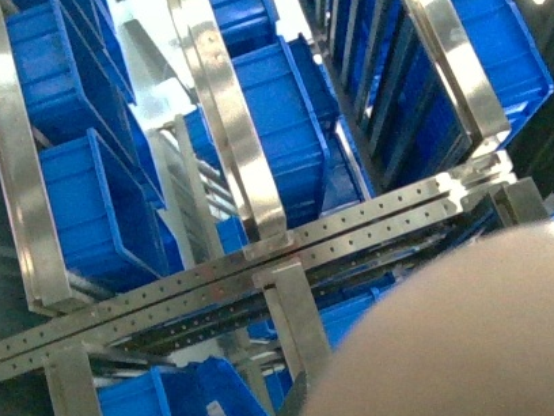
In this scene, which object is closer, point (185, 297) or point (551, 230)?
point (551, 230)

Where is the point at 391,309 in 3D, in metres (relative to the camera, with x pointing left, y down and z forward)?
(-0.015, 0.013, 0.069)

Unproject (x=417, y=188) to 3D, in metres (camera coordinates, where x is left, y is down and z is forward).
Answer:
(-0.348, -0.046, 1.347)

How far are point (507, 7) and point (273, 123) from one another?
61.6cm

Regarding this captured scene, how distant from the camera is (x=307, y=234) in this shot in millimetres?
1357

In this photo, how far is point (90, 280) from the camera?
148.2 cm

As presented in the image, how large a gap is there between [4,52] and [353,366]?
65.03 inches

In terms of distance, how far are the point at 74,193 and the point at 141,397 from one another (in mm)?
537

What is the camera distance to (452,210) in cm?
132.5

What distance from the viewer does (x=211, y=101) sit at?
4.431 feet

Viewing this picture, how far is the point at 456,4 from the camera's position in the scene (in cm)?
135.7

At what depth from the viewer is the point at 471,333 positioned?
57 millimetres

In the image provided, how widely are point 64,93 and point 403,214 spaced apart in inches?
36.63

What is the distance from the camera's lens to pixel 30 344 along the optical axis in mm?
1405

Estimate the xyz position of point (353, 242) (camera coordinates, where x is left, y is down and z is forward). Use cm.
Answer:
(-19.1, 8.9, 134.6)

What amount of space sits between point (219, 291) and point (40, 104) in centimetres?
68.0

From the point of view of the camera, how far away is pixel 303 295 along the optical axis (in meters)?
1.21

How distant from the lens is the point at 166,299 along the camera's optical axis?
1.39 meters

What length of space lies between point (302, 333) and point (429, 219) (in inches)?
16.88

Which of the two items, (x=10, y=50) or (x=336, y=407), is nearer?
(x=336, y=407)

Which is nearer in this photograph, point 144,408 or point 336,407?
point 336,407
